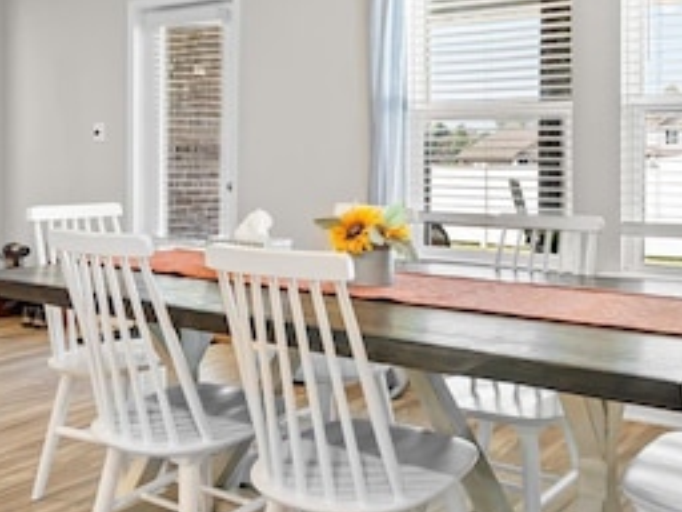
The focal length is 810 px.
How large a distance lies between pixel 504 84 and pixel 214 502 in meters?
2.18

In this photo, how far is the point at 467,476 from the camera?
6.39 ft

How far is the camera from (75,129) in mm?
6019

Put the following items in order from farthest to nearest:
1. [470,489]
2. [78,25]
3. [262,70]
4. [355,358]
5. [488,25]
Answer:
[78,25], [262,70], [488,25], [470,489], [355,358]

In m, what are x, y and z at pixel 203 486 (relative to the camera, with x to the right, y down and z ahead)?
(-0.36, 0.62, 2.44)

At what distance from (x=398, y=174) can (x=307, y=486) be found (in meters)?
2.42

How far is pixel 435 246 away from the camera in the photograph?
406 cm

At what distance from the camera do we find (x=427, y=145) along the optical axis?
13.5 feet

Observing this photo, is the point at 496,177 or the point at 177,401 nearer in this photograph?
the point at 177,401

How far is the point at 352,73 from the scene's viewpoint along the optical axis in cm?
427

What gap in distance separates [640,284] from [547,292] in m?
0.31

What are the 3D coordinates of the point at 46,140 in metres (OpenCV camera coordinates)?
(-2.07, -0.87, 6.24)

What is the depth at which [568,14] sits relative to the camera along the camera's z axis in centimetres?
347

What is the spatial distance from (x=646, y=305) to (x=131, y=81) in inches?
172

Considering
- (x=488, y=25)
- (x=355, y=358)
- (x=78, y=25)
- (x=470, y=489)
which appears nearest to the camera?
(x=355, y=358)

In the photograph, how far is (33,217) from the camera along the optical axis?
9.85 ft

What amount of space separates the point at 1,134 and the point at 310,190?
312 centimetres

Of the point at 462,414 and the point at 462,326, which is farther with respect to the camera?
the point at 462,414

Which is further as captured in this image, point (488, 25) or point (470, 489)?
point (488, 25)

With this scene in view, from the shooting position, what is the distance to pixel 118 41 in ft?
18.5

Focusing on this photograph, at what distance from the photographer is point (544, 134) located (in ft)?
12.0

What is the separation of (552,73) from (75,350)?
7.36 ft

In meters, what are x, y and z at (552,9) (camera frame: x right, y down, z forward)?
(0.97, -1.13, 3.54)
